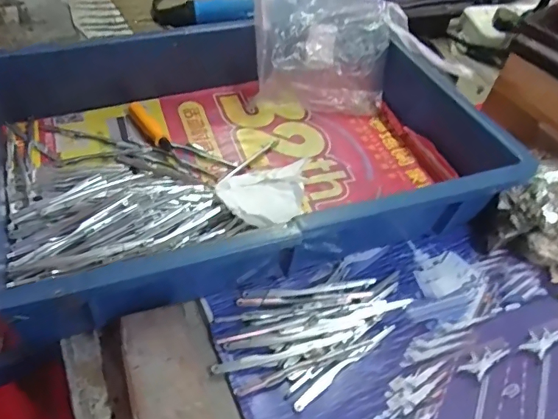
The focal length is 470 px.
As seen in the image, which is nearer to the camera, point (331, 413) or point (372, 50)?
point (331, 413)

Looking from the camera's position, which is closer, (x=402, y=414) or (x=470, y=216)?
(x=402, y=414)

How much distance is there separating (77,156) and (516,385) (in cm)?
41.8

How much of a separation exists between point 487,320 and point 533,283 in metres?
0.064

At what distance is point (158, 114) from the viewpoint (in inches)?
19.93

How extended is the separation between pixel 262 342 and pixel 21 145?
0.997 feet

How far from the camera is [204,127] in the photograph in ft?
1.635

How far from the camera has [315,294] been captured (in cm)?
36.7

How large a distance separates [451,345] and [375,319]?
6.1cm

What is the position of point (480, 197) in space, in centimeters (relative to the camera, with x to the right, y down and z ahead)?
(16.0, -0.9, 39.9)

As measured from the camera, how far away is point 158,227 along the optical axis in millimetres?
362

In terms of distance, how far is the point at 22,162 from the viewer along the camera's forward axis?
0.421 meters

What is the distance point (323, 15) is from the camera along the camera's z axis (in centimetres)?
50.9

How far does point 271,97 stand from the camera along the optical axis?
1.730 feet

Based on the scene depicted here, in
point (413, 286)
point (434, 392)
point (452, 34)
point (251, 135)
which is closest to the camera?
point (434, 392)

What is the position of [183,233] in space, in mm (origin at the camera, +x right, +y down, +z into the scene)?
(-76, 19, 362)

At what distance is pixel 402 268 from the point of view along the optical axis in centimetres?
41.2

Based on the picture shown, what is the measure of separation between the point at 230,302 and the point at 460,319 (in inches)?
7.21

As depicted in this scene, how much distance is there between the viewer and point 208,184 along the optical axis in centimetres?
42.6

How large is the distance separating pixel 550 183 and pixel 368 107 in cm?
19.9

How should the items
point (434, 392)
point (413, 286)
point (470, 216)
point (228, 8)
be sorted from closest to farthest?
point (434, 392) → point (413, 286) → point (470, 216) → point (228, 8)

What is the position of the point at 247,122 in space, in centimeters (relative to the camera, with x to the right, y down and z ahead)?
(-3.6, -9.4, 51.3)

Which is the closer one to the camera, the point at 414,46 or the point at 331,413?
the point at 331,413
